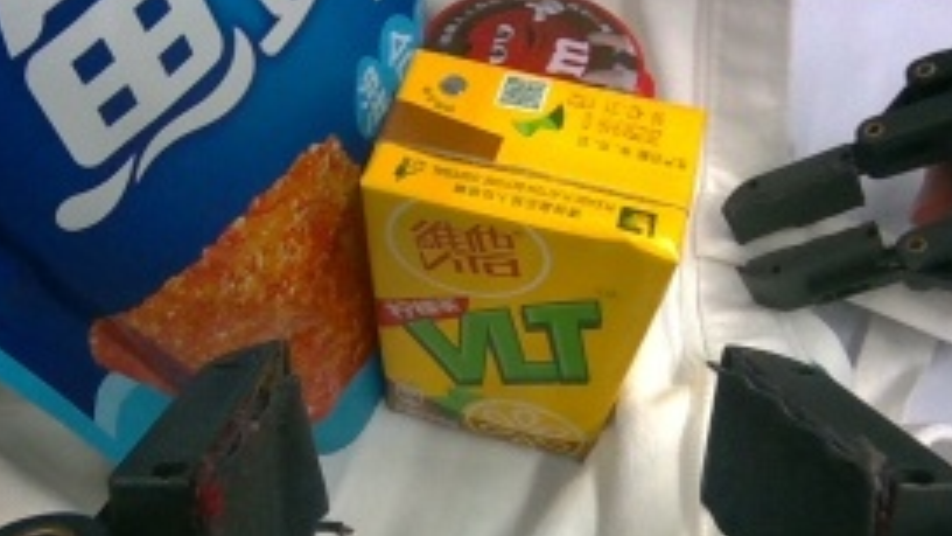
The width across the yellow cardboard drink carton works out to 6.0 centimetres.
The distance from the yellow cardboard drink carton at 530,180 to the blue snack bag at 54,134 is 8.2 centimetres.
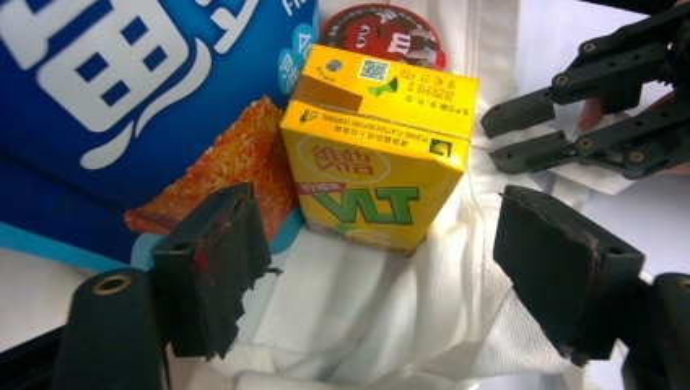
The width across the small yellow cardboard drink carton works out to 6.0 centimetres.
